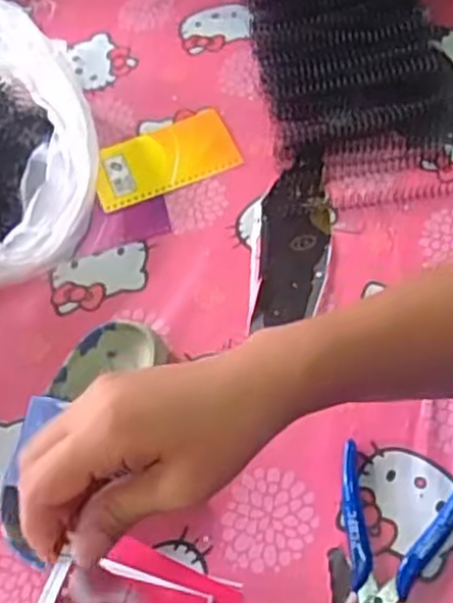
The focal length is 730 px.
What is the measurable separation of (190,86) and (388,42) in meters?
0.197

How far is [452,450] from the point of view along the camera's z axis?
48.1 cm

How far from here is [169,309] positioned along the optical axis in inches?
23.20

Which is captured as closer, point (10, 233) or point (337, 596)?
point (337, 596)

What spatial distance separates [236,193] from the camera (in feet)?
2.113

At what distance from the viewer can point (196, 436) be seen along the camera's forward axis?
309 millimetres

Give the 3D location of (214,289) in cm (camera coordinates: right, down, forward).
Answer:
(-0.7, -1.0, 59.5)

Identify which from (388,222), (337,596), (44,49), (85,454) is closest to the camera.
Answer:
(85,454)

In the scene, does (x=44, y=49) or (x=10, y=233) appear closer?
(x=10, y=233)

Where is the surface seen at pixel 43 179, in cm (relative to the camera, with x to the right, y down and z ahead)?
(-15.2, -10.4, 64.9)

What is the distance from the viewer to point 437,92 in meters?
0.646

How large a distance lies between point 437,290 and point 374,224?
24.1 centimetres

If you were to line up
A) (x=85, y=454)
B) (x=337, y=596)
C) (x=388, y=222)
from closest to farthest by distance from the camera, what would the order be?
(x=85, y=454), (x=337, y=596), (x=388, y=222)

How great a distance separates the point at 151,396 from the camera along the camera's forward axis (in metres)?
0.309

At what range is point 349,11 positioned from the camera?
688 millimetres

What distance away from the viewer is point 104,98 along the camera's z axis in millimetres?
744

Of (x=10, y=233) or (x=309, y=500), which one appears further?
(x=10, y=233)

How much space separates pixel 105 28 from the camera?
0.806 m

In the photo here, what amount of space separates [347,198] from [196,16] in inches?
12.25

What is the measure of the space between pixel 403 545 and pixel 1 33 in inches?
22.36

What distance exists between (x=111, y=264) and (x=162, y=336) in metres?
0.087

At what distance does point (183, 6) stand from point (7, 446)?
513 millimetres

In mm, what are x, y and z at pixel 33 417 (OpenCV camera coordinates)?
(-123, 76, 498)
